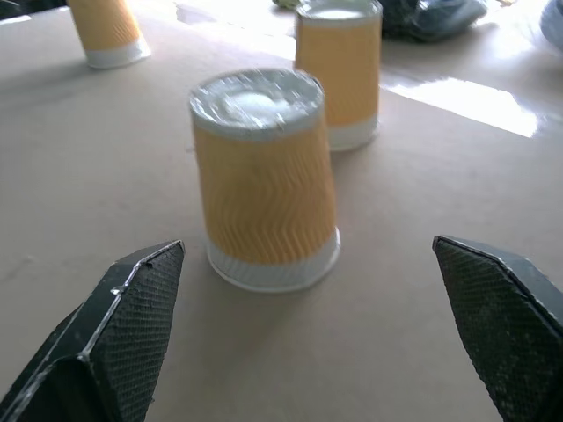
From this vantage point, how far off is the spot at pixel x=302, y=326? (Unit: inches) Round it. Tell me briefly.
Answer: About 6 in from the camera.
What's the camera depth reading for the spot at pixel x=125, y=84? (Unit: inches) Round it. Tell me briefly.
Answer: Roughly 14 in from the viewpoint.
From the camera, how far is the spot at pixel x=539, y=226? (Unit: inches) Round it. Tell me briefly.
Answer: Close to 7 in.
farther from camera: the spot at pixel x=305, y=243 or the spot at pixel x=232, y=151? Tell me briefly.
Answer: Farther: the spot at pixel x=305, y=243
